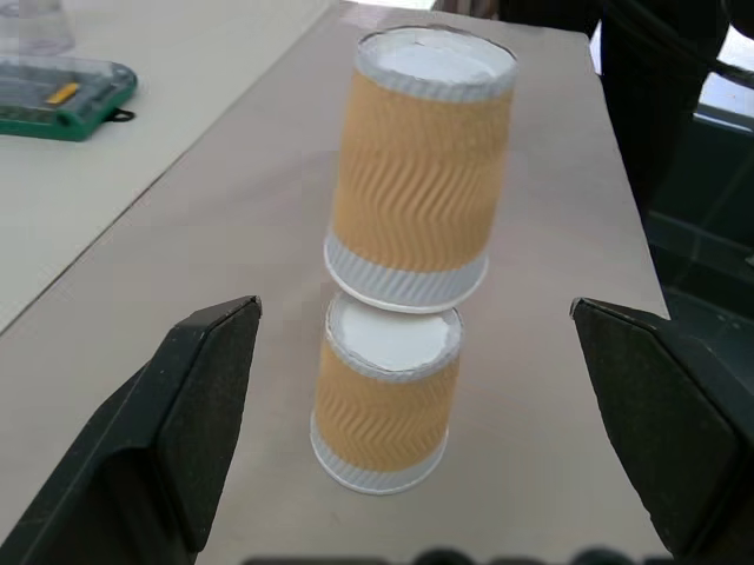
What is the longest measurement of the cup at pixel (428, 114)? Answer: About 9.3 cm
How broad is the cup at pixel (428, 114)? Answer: About 5.4 cm
